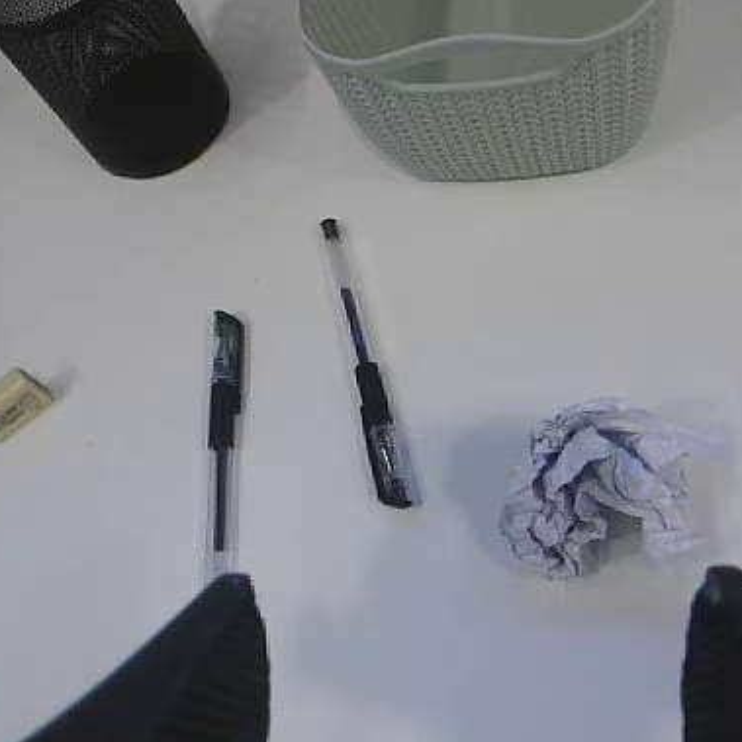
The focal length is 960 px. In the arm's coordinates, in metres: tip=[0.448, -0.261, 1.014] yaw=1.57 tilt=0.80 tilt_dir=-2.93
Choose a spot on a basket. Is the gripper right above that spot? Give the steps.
Basket: pixel (480, 71)
Spot straight below the gripper: (604, 695)
Gap right in the image ≈ -0.028 m
Gap up in the image ≈ 0.223 m
Image right, in the arm's axes = (cos(yaw), sin(yaw)) = (cos(1.57), sin(1.57)) = (0.001, 1.000)
Image up, in the arm's axes = (-sin(yaw), cos(yaw)) = (-1.000, 0.001)
Move = gap right × image right + gap up × image up = -0.028 × (0.001, 1.000) + 0.223 × (-1.000, 0.001) = (-0.223, -0.028) m
New position = tip + move = (0.448, -0.261) + (-0.223, -0.028) = (0.225, -0.289) m
Distance to move = √((-0.223)² + (-0.028)²) = 0.225 m
Lined up (within 0.02 m)? 0.225 ≥ 0.02, so no
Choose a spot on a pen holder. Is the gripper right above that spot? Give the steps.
Pen holder: pixel (102, 38)
Spot straight below the gripper: (604, 695)
Gap right in the image ≈ -0.196 m
Gap up in the image ≈ 0.276 m
Image right, in the arm's axes = (cos(yaw), sin(yaw)) = (cos(1.57), sin(1.57)) = (0.001, 1.000)
Image up, in the arm's axes = (-sin(yaw), cos(yaw)) = (-1.000, 0.001)
Move = gap right × image right + gap up × image up = -0.196 × (0.001, 1.000) + 0.276 × (-1.000, 0.001) = (-0.276, -0.196) m
New position = tip + move = (0.448, -0.261) + (-0.276, -0.196) = (0.172, -0.457) m
Distance to move = √((-0.276)² + (-0.196)²) = 0.339 m
Lined up (within 0.02 m)? 0.339 ≥ 0.02, so no
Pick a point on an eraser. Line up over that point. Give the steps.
Eraser: pixel (18, 396)
Spot straight below the gripper: (604, 695)
Gap right in the image ≈ -0.250 m
Gap up in the image ≈ 0.134 m
Image right, in the arm's axes = (cos(yaw), sin(yaw)) = (cos(1.57), sin(1.57)) = (0.001, 1.000)
Image up, in the arm's axes = (-sin(yaw), cos(yaw)) = (-1.000, 0.001)
Move = gap right × image right + gap up × image up = -0.250 × (0.001, 1.000) + 0.134 × (-1.000, 0.001) = (-0.134, -0.250) m
New position = tip + move = (0.448, -0.261) + (-0.134, -0.250) = (0.314, -0.511) m
Distance to move = √((-0.134)² + (-0.250)²) = 0.284 m
Lined up before moving (within 0.02 m)? 0.284 ≥ 0.02, so no
